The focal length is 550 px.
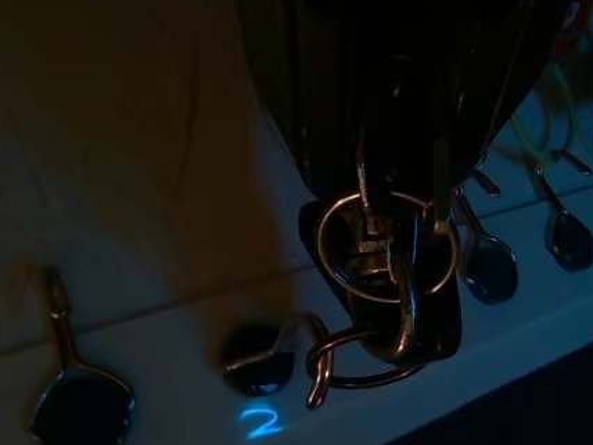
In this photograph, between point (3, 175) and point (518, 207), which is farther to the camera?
point (518, 207)

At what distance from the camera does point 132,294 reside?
0.132m

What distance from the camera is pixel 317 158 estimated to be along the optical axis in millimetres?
86

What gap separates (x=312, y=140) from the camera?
0.273ft

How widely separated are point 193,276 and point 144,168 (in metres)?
0.030

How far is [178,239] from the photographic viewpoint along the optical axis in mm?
140

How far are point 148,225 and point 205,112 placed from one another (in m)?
0.035

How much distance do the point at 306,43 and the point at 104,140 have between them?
0.273 feet

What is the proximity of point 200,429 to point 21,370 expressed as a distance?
0.042 meters

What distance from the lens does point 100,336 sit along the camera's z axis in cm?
12.7

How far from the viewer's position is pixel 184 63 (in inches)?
5.96

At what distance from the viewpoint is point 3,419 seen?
116 mm

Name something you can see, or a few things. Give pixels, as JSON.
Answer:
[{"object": "hook", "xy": [268, 351]}]

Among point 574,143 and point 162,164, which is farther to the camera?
point 574,143

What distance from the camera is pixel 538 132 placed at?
0.591ft

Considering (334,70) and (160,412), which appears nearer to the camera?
(334,70)

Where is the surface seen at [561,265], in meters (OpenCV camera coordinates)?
(0.088, 0.014, 0.176)

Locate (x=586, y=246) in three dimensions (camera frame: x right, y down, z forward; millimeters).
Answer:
(100, 8, 181)
